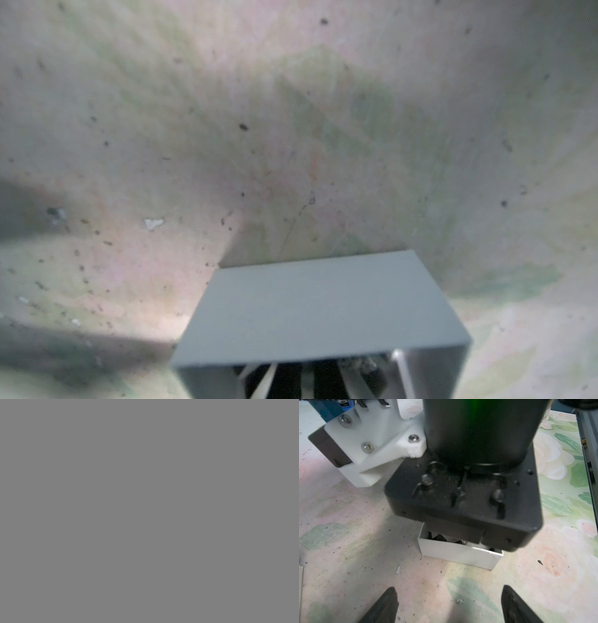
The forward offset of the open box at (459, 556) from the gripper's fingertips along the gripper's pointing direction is 1.4 in.
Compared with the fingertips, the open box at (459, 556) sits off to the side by 0.4 in to the right.
